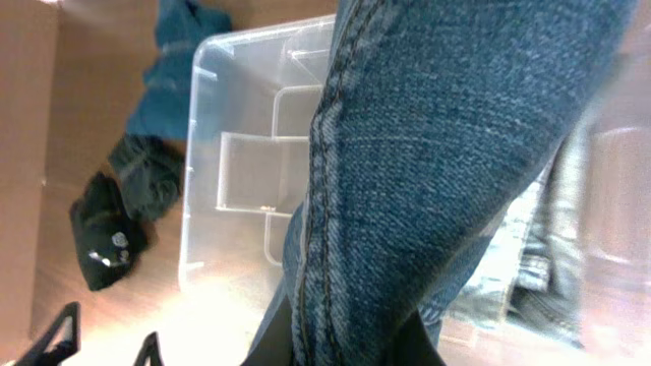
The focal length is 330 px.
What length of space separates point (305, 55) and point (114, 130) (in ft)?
1.629

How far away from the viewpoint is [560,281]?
24.6 cm

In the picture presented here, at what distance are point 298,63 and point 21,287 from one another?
84.5 centimetres

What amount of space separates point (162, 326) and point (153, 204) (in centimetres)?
21.0

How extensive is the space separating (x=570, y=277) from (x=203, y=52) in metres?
0.388

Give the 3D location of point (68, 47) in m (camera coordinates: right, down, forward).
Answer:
(-0.576, -0.305, 0.742)

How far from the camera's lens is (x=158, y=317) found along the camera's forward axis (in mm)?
562

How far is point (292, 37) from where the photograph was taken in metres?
0.304

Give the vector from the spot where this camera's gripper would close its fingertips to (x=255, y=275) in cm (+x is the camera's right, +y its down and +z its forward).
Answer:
(-9.5, 9.8, 37.6)

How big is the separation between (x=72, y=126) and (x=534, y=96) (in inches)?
34.55

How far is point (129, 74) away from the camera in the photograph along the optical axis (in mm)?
634

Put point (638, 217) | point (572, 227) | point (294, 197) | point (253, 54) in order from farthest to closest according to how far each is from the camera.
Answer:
point (294, 197) > point (253, 54) > point (572, 227) > point (638, 217)

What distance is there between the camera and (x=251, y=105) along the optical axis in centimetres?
41.9

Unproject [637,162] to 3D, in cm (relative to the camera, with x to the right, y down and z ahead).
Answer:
(20.4, -1.3, 21.2)

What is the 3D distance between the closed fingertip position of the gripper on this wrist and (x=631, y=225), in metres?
0.233

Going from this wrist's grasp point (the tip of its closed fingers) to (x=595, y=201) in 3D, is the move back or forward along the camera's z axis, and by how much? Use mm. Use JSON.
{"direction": "forward", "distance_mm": 138}

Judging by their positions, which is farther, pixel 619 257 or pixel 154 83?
pixel 154 83

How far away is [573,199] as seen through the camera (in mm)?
243

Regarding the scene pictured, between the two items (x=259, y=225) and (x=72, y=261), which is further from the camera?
(x=72, y=261)

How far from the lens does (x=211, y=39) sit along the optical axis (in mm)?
343

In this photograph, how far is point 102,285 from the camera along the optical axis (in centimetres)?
57.5

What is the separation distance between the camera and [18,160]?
0.724 meters

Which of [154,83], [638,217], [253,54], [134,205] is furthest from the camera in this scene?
[134,205]

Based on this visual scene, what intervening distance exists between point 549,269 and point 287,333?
263mm

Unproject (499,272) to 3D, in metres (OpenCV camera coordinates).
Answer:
(0.147, 0.076, 0.271)

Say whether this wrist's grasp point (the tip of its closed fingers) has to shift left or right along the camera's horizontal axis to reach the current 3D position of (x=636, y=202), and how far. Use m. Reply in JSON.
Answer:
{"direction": "right", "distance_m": 0.201}
